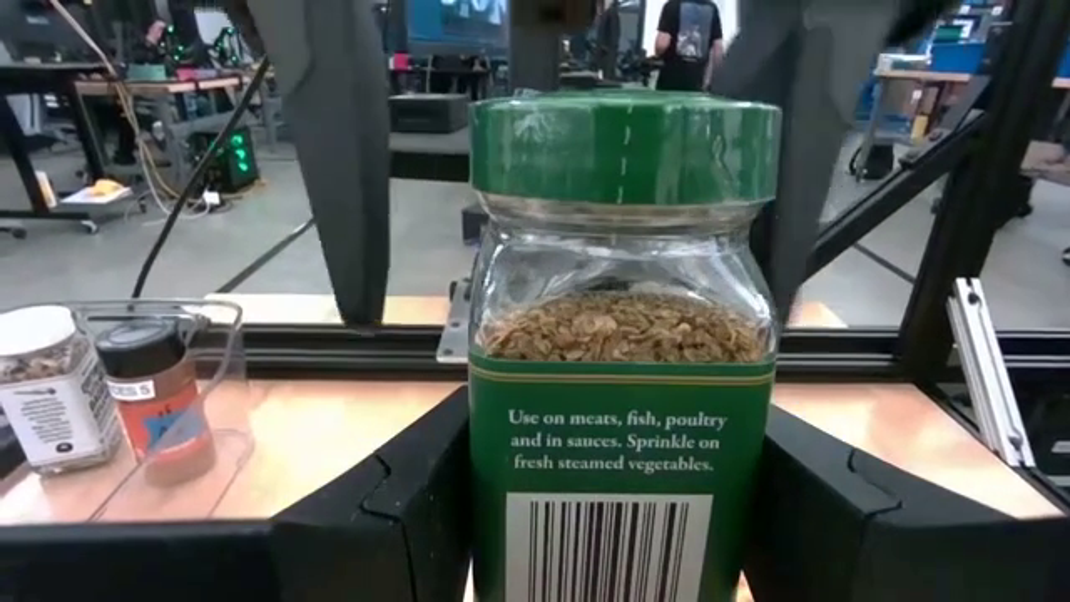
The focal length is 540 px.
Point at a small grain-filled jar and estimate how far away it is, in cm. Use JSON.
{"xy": [57, 402], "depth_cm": 34.7}
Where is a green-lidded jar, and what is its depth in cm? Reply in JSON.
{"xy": [622, 357], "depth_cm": 7.0}
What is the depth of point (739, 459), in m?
0.073
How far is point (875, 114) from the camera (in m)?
4.868
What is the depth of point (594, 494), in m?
0.074
